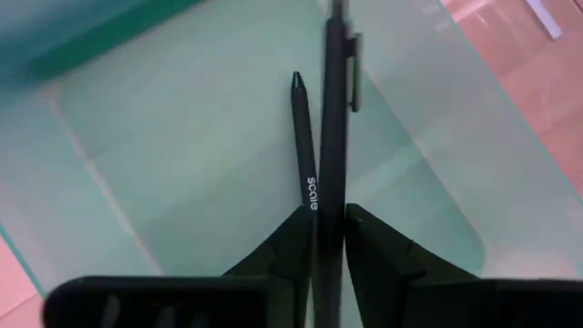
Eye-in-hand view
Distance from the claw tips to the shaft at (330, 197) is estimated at 15 millimeters.
